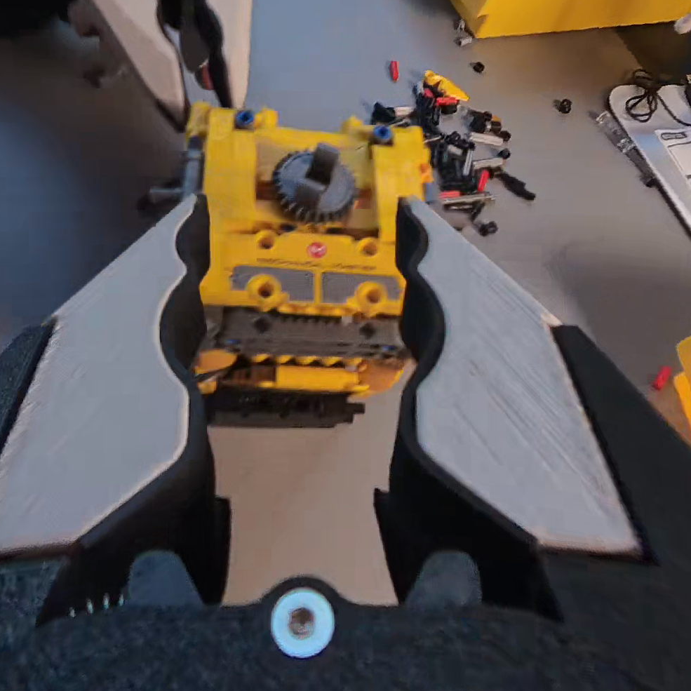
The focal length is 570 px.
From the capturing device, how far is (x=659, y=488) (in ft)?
0.242

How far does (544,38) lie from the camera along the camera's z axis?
439 mm

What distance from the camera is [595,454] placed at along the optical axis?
3.03 inches

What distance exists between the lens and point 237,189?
0.167 meters

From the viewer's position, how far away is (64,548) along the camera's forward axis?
6.4 centimetres

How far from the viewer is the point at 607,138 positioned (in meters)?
0.410

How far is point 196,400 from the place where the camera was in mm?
81

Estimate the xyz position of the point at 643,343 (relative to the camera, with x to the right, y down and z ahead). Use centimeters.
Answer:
(17.0, -0.6, 34.0)

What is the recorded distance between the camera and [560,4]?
0.409 meters

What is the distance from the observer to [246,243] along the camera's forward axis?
0.162 m

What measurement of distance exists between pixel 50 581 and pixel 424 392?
50mm

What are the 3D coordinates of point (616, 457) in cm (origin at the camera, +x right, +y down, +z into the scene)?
(3.4, 1.3, 7.7)

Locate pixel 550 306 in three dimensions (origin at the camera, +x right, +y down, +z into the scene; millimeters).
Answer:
(116, -26, 332)
